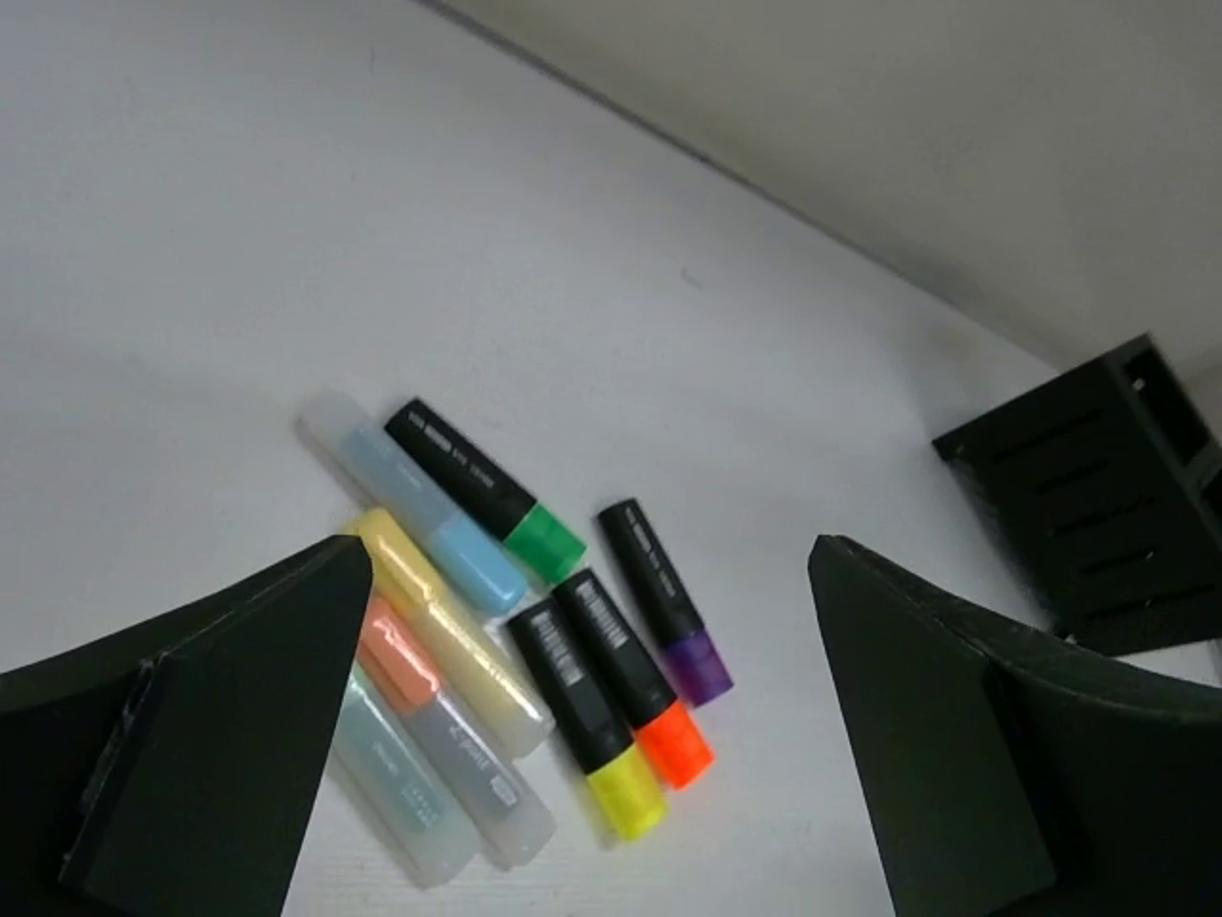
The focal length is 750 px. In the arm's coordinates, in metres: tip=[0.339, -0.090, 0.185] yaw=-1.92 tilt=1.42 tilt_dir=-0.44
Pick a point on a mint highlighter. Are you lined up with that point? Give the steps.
Mint highlighter: at (392, 763)
Spot straight below the gripper: (372, 702)
Error right in the picture: about 0.012 m
Error up in the picture: about -0.020 m
Picture right, in the arm's axes = (cos(yaw), sin(yaw)) = (cos(-1.92), sin(-1.92)) = (-0.342, -0.940)
Picture up, in the arm's axes = (-sin(yaw), cos(yaw)) = (0.940, -0.342)
Move = error right * picture right + error up * picture up = 0.012 * (-0.342, -0.940) + (-0.020) * (0.940, -0.342) = (-0.023, -0.004) m
Goal = tip + move = (0.339, -0.090) + (-0.023, -0.004) = (0.316, -0.094) m
Length of the move = sqrt((-0.023)^2 + (-0.004)^2) = 0.023 m
Lined up (within 0.02 m)? 0.023 >= 0.02, so no
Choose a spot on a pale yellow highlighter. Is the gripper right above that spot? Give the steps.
Pale yellow highlighter: at (449, 621)
Spot straight below the gripper: (372, 702)
Error right in the picture: about 0.026 m
Error up in the picture: about 0.034 m
Picture right, in the arm's axes = (cos(yaw), sin(yaw)) = (cos(-1.92), sin(-1.92)) = (-0.342, -0.940)
Picture up, in the arm's axes = (-sin(yaw), cos(yaw)) = (0.940, -0.342)
Move = error right * picture right + error up * picture up = 0.026 * (-0.342, -0.940) + 0.034 * (0.940, -0.342) = (0.023, -0.036) m
Goal = tip + move = (0.339, -0.090) + (0.023, -0.036) = (0.362, -0.126) m
Length of the move = sqrt(0.023^2 + (-0.036)^2) = 0.043 m
Lined up (within 0.02 m)? 0.043 >= 0.02, so no
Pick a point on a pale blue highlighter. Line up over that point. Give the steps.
Pale blue highlighter: at (428, 516)
Spot straight below the gripper: (372, 702)
Error right in the picture: about 0.012 m
Error up in the picture: about 0.076 m
Picture right, in the arm's axes = (cos(yaw), sin(yaw)) = (cos(-1.92), sin(-1.92)) = (-0.342, -0.940)
Picture up, in the arm's axes = (-sin(yaw), cos(yaw)) = (0.940, -0.342)
Move = error right * picture right + error up * picture up = 0.012 * (-0.342, -0.940) + 0.076 * (0.940, -0.342) = (0.067, -0.037) m
Goal = tip + move = (0.339, -0.090) + (0.067, -0.037) = (0.406, -0.127) m
Length of the move = sqrt(0.067^2 + (-0.037)^2) = 0.077 m
Lined up to begin with (within 0.02 m)? 0.077 >= 0.02, so no
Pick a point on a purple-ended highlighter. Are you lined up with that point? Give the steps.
Purple-ended highlighter: at (665, 604)
Spot straight below the gripper: (372, 702)
Error right in the picture: about 0.130 m
Error up in the picture: about 0.058 m
Picture right, in the arm's axes = (cos(yaw), sin(yaw)) = (cos(-1.92), sin(-1.92)) = (-0.342, -0.940)
Picture up, in the arm's axes = (-sin(yaw), cos(yaw)) = (0.940, -0.342)
Move = error right * picture right + error up * picture up = 0.130 * (-0.342, -0.940) + 0.058 * (0.940, -0.342) = (0.010, -0.142) m
Goal = tip + move = (0.339, -0.090) + (0.010, -0.142) = (0.349, -0.232) m
Length of the move = sqrt(0.010^2 + (-0.142)^2) = 0.142 m
Lined up (within 0.02 m)? 0.142 >= 0.02, so no
